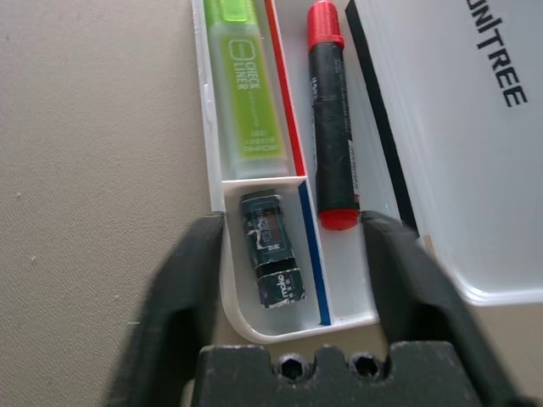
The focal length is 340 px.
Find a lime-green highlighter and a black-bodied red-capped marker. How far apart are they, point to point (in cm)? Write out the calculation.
Lime-green highlighter: at (249, 131), depth ≈ 14.8 cm
Black-bodied red-capped marker: at (338, 207), depth ≈ 14.4 cm
Difference in the image plane ≈ 5.1 cm
Depth difference = 14.8 - 14.4 = 0.4 cm
Total distance = √(difference in the image plane² + depth difference²) = √(5.1² + 0.4²) = 5.1 cm
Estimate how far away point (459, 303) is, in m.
0.085
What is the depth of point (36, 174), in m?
0.137
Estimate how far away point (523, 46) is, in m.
0.115
